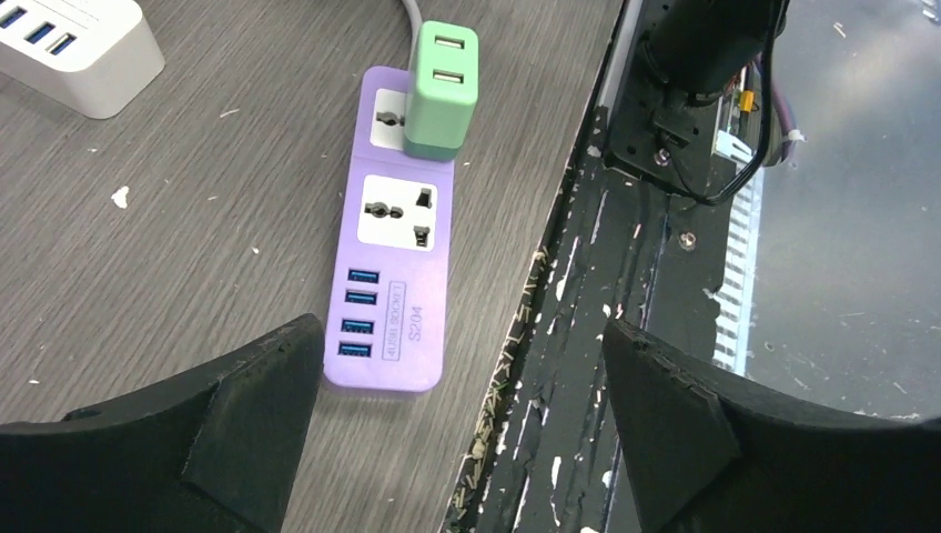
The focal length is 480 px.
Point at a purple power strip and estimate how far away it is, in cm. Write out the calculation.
Pixel: (383, 355)
Endpoints: (341, 227), (450, 233)
Apparent span = √((450 − 341)² + (233 − 227)²) = 109 px
Physical span ≈ 4.8 cm
Distance from the camera = focal length × physical span ÷ apparent span = 480 × 4.8 ÷ 109 = 21.1 cm
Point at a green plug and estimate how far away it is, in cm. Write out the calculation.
Pixel: (442, 89)
Endpoints: (409, 87), (477, 97)
Apparent span = √((477 − 409)² + (97 − 87)²) = 69 px
Physical span ≈ 2.7 cm
Distance from the camera = focal length × physical span ÷ apparent span = 480 × 2.7 ÷ 69 = 18.8 cm
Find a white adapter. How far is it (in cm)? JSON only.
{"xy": [80, 50], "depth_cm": 20.0}
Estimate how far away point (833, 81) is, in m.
0.39
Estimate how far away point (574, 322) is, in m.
0.26
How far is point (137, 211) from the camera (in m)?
0.21
